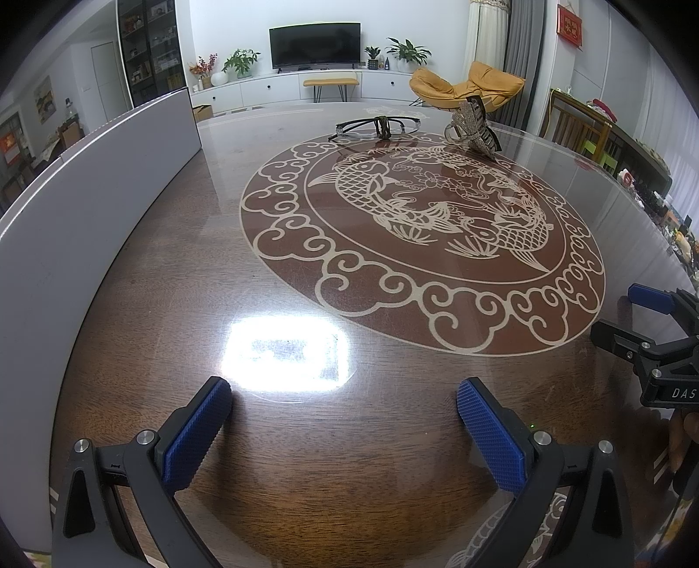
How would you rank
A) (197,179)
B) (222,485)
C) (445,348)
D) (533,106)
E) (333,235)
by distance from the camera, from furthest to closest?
1. (533,106)
2. (197,179)
3. (333,235)
4. (445,348)
5. (222,485)

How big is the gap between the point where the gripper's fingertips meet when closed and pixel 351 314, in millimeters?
35

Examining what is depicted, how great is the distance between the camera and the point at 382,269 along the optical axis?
0.573 ft

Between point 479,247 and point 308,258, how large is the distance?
0.132 metres

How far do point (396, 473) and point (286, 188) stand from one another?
0.244m

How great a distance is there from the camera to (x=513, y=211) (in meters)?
0.228

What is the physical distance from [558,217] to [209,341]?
37.2 cm

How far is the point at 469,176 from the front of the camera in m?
0.265

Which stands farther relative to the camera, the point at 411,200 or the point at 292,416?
the point at 411,200

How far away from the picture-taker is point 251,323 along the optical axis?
0.492 feet

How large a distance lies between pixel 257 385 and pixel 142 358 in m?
0.085

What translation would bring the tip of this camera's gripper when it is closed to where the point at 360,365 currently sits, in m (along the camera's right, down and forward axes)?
(0.009, -0.001, 0.005)

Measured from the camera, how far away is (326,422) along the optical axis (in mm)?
118

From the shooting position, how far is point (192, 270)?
0.176m

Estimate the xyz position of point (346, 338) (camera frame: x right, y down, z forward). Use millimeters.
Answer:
(2, 21, 145)

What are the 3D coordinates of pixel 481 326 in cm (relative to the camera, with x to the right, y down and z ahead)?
(8.4, 1.6, 14.9)

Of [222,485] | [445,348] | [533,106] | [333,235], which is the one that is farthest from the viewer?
[533,106]

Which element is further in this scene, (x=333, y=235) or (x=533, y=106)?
(x=533, y=106)

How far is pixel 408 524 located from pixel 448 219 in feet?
0.718

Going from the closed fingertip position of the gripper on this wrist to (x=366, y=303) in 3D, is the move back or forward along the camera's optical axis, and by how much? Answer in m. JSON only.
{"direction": "forward", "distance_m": 0.029}

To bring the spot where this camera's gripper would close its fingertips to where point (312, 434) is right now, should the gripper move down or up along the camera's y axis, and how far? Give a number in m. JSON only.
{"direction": "down", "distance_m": 0.028}

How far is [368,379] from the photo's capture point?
0.431 ft

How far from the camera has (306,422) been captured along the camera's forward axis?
0.118 m

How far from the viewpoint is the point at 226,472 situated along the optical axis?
10.1cm

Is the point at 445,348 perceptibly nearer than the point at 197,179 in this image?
Yes

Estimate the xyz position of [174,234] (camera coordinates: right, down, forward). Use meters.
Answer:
(-0.153, -0.059, 0.203)

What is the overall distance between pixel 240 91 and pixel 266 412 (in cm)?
313.1
